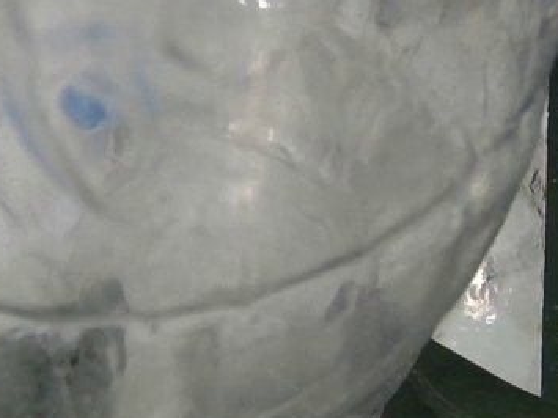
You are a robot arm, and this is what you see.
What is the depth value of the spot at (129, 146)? It's about 23.0 centimetres away.
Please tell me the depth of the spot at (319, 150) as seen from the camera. 22.5 centimetres, roughly.
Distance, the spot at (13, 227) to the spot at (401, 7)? roughly 17.0 centimetres
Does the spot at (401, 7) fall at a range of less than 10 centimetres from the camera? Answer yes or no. no
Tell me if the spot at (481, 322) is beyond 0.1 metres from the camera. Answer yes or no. yes
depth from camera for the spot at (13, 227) That's 22.2 centimetres.
